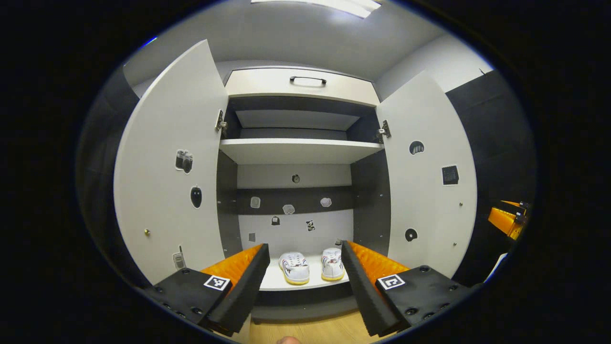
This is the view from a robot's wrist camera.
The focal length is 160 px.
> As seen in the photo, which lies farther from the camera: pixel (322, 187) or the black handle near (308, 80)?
pixel (322, 187)
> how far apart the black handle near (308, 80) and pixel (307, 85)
about 33 mm
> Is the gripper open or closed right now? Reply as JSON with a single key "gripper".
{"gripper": "open"}
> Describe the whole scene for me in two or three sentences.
A tall cabinet stands with both white doors swung open, showing a dark interior with white shelves and stickers on the doors and back panel. A pair of white shoes sits on the lower shelf, and there's a closed panel with a black handle at the top. Two black and orange gripper fingers with square markers reach in from the bottom of the view.
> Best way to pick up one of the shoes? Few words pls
Grip gently across the sides
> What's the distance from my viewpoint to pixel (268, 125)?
about 559 mm
